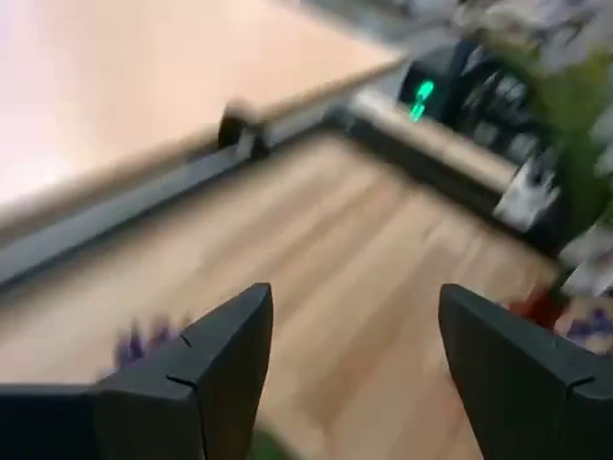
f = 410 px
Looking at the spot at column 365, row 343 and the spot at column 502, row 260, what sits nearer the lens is the spot at column 365, row 343.
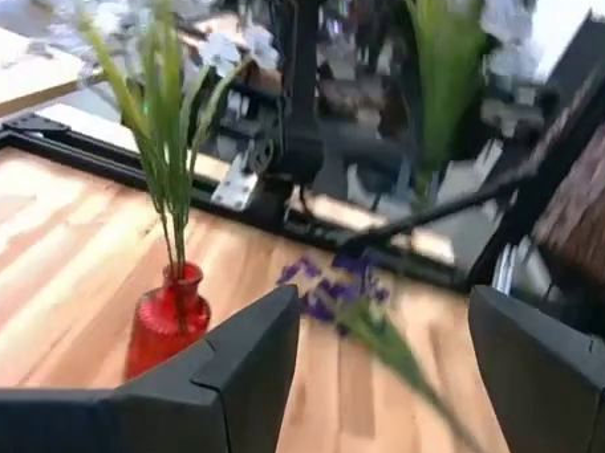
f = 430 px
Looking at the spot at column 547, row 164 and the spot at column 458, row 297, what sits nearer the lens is the spot at column 547, row 164.
